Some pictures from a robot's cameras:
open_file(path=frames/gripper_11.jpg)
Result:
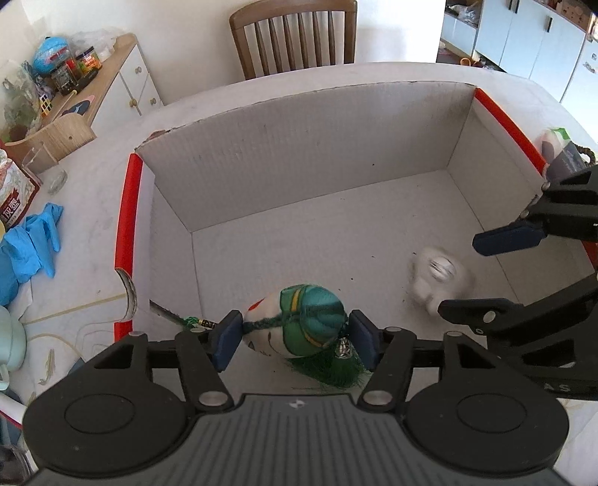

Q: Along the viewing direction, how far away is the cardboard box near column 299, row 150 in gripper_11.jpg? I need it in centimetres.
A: 20.6 centimeters
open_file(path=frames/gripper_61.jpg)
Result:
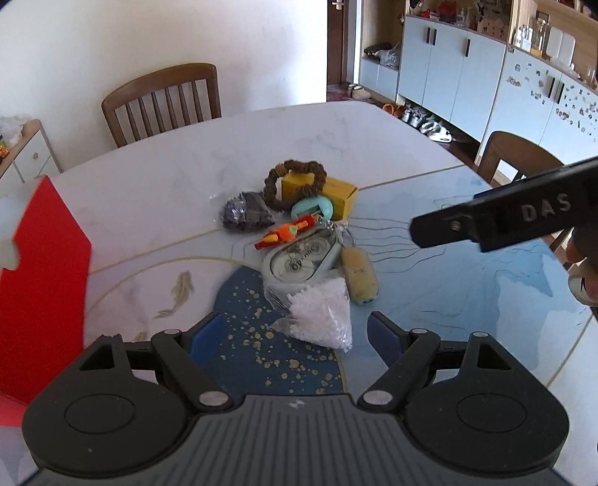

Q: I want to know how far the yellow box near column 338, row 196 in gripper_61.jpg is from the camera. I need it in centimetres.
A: 25.7 centimeters
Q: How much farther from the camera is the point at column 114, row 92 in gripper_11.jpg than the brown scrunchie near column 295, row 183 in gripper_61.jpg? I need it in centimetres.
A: 21.7 centimeters
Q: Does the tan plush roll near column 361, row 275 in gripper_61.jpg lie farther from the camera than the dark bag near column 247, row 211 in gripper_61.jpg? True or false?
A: false
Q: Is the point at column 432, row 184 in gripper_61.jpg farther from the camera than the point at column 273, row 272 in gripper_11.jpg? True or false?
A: true
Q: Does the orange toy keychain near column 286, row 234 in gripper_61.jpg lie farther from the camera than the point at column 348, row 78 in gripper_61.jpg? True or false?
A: false
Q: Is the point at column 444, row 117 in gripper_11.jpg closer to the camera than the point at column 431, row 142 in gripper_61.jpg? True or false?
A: true
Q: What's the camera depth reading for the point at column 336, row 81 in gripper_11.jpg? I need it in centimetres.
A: 36.1 centimeters
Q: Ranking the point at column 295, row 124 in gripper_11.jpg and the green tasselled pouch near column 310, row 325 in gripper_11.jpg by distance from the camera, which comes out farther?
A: the point at column 295, row 124 in gripper_11.jpg
